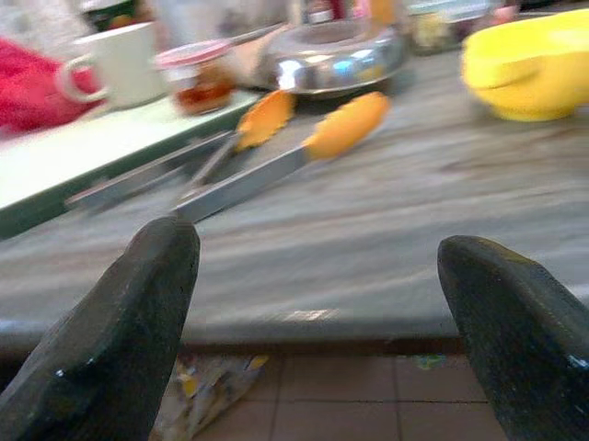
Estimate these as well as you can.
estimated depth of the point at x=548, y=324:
2.4 in
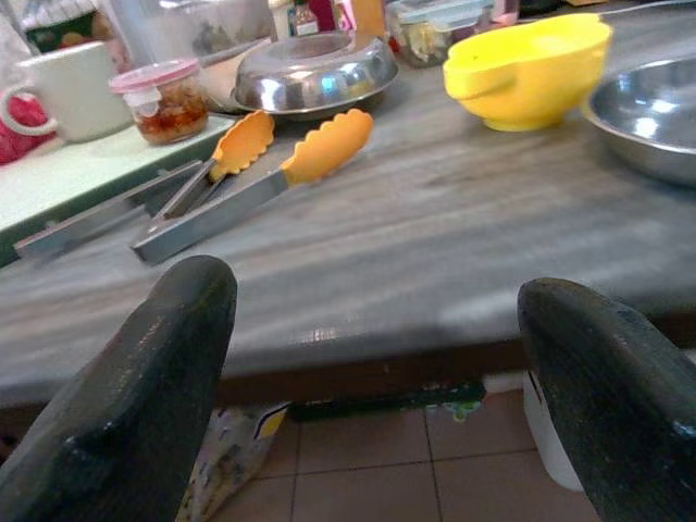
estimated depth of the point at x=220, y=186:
13.4 in
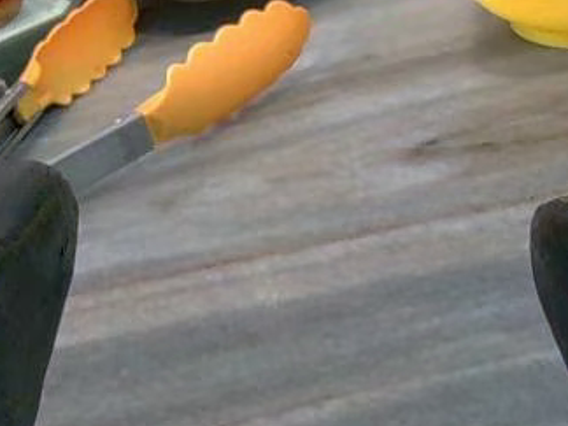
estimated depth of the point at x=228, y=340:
7.6 in
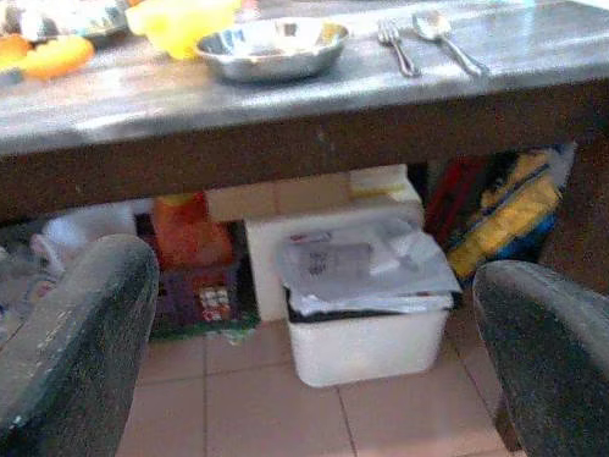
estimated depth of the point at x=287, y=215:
42.9 in
